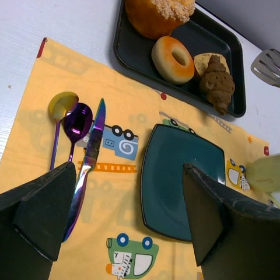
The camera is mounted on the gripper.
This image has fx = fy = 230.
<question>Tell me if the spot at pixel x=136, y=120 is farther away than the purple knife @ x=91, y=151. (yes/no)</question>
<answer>Yes.</answer>
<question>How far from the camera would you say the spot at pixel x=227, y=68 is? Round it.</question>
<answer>Around 54 cm.</answer>
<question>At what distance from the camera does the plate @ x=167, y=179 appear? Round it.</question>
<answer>Around 38 cm.</answer>
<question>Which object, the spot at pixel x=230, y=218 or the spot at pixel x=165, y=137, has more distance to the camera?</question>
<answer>The spot at pixel x=165, y=137.</answer>
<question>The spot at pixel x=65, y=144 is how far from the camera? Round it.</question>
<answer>Around 32 cm.</answer>
